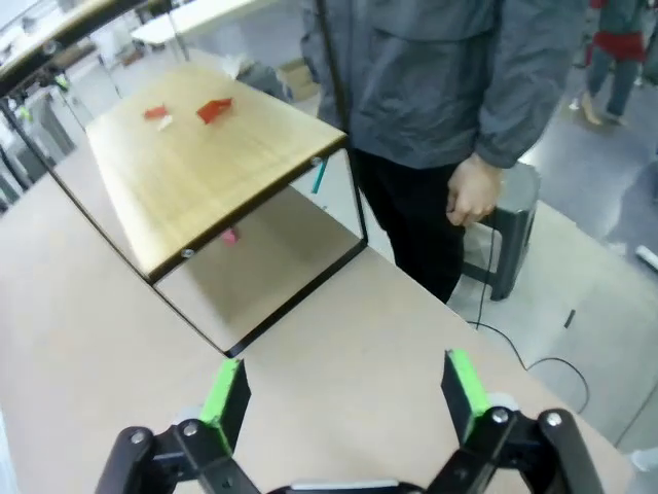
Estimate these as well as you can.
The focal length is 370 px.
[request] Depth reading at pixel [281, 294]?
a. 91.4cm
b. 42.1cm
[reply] b.
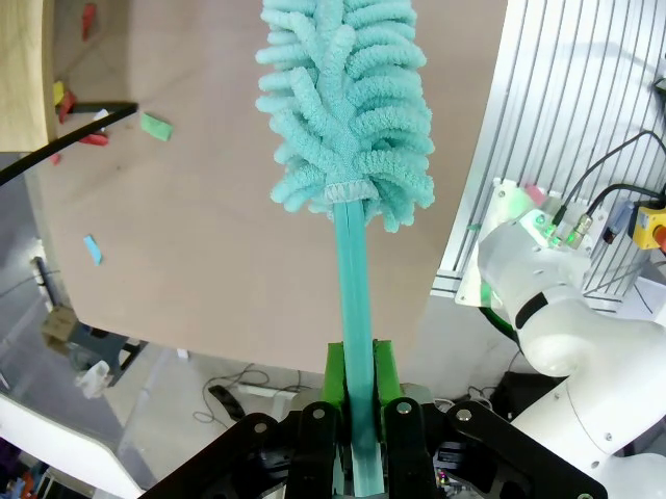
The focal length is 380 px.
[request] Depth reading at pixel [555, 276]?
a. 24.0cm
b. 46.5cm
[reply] b.
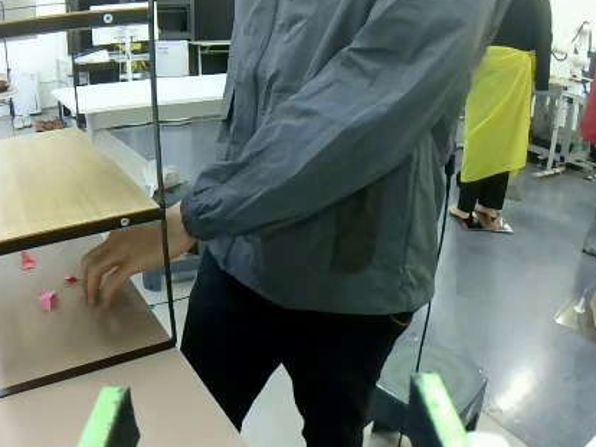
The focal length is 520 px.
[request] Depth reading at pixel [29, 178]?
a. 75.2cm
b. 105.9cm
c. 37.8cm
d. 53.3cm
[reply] d.
